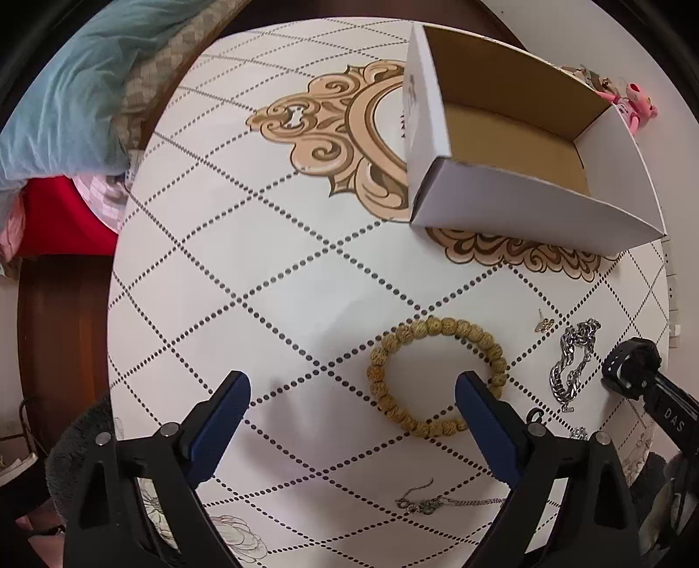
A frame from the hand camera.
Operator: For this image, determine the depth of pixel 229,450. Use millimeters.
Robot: approximately 138 mm
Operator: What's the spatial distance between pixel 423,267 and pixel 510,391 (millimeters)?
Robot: approximately 97 mm
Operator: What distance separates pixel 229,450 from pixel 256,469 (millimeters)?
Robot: approximately 21 mm
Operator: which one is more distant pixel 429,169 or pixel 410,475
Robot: pixel 410,475
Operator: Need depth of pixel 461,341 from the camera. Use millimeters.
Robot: approximately 144 mm
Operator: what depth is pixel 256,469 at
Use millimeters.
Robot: approximately 136 mm
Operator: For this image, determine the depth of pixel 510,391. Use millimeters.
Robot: approximately 139 mm
